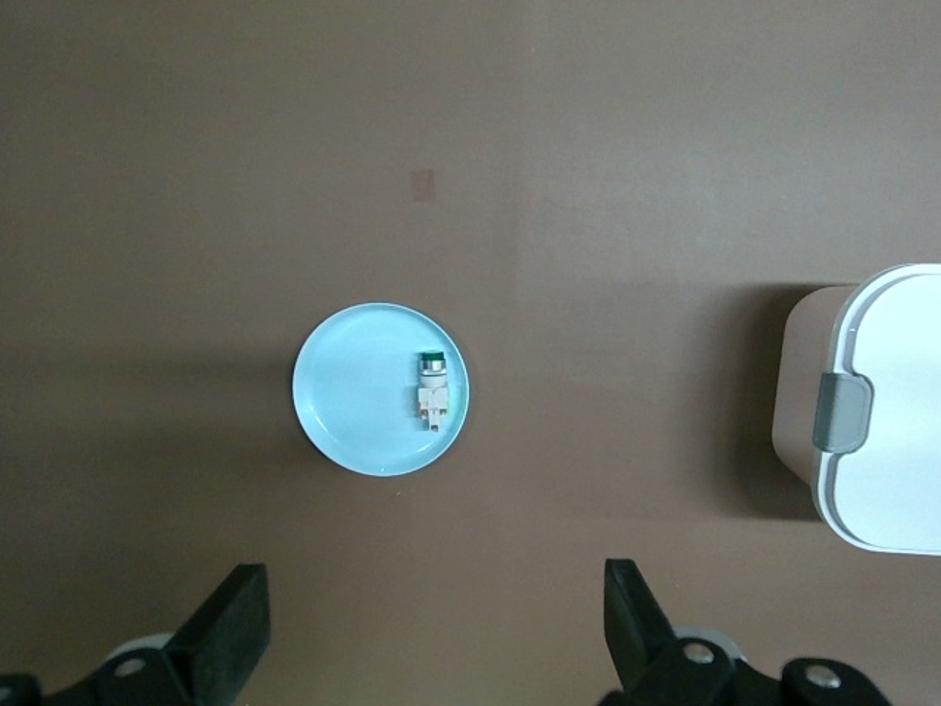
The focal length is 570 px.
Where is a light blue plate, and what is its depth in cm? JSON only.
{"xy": [358, 361], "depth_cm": 60.5}
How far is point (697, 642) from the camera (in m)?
0.109
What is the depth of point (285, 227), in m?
0.589
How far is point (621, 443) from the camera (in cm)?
61.9
